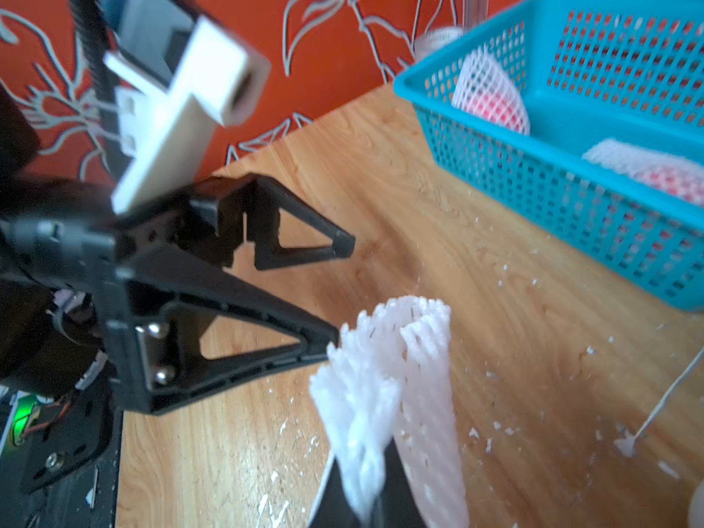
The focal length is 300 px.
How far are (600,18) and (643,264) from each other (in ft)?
0.964

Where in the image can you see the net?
[425, 388]

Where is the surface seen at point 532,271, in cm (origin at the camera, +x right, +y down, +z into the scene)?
(16.7, 0.6, 26.4)

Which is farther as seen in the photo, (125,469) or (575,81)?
(575,81)

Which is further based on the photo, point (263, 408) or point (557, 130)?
point (557, 130)

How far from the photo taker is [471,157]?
295mm

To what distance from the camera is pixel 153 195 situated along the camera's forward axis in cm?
14.8

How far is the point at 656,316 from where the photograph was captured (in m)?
0.215

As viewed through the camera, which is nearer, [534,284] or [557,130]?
[534,284]

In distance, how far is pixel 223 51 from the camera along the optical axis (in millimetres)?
121

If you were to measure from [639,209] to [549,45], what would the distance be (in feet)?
1.032

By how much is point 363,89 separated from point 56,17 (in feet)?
1.472

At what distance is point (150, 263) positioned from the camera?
116mm

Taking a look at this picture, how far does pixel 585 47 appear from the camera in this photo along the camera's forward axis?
1.133 ft

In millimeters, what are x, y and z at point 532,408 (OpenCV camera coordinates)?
(129, 96, 206)

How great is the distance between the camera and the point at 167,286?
0.113 metres

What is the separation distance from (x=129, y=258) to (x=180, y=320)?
0.029 meters

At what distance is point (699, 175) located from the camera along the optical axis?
7.73 inches
